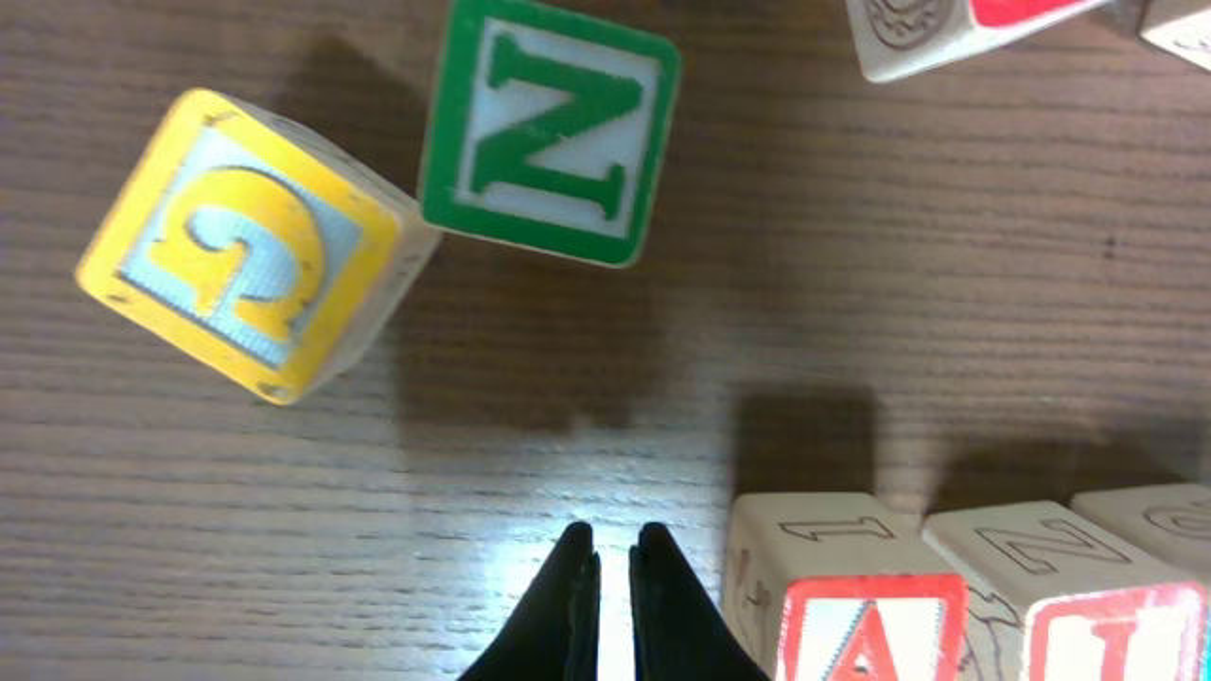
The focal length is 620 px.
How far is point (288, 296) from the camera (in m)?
0.08
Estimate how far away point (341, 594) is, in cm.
11.9
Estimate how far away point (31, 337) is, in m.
0.10
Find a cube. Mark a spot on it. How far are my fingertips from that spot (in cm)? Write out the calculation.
Where the fingertips would meet: pixel (602, 558), depth ≈ 9.5 cm
Cube: pixel (557, 82), depth ≈ 7.6 cm
Forward = object depth − fingertip depth = 7.6 − 9.5 = -1.9 cm
Right of the fingertips ≈ -0.5 cm
Down from the fingertips ≈ -6.6 cm
Distance = √(forward² + right² + down²) = √((-1.9)² + (-0.5)² + (-6.6)²) = 6.9 cm
